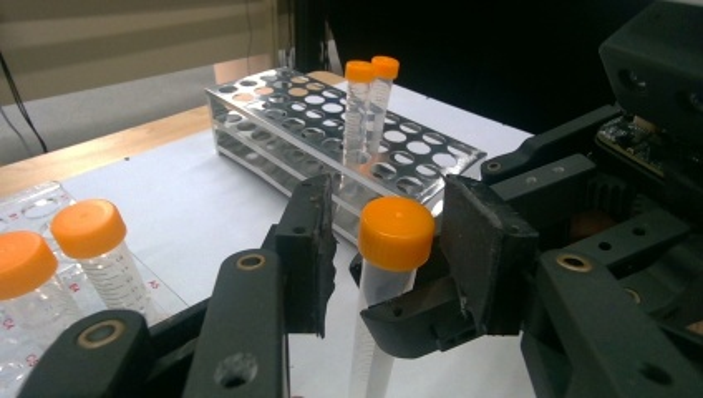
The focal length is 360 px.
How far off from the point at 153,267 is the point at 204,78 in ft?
7.825

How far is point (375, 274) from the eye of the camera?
10.4cm

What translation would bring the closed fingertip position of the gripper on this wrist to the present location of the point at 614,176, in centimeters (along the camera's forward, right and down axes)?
(1.3, 8.2, -1.0)

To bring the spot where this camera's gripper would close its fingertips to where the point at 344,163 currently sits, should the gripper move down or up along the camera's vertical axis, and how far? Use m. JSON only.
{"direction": "up", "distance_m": 0.027}

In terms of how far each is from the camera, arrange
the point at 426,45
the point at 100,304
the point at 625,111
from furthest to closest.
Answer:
the point at 426,45 → the point at 100,304 → the point at 625,111

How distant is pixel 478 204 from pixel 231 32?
5.691 ft

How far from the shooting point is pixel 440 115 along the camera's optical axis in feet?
1.657

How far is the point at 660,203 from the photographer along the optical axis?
0.362 ft

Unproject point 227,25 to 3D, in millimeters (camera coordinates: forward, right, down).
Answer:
(1532, -529, -742)

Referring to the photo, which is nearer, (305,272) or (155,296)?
(305,272)

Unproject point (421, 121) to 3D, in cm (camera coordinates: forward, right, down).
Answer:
(48.6, 9.5, -10.4)

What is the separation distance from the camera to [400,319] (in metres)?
0.098

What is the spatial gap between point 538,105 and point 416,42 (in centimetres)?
44.9

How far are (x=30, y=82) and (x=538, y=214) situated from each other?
62.43 inches

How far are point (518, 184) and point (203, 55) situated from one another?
65.75 inches

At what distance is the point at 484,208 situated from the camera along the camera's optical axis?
3.15 inches

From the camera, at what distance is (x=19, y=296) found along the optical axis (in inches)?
4.43

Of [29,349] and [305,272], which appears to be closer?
[305,272]

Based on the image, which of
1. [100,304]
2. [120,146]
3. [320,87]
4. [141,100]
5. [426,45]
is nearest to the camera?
[100,304]

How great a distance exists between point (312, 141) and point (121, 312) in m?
0.226

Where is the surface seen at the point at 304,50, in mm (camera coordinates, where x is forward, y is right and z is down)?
(1461, -193, -604)

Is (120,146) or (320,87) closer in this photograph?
(320,87)

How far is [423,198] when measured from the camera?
0.230m

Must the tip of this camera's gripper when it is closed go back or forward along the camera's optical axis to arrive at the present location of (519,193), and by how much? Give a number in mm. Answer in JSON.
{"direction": "forward", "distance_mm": 19}

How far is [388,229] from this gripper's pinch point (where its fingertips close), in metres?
0.016

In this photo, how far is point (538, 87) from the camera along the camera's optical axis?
3.238 feet

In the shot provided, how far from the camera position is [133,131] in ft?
1.466
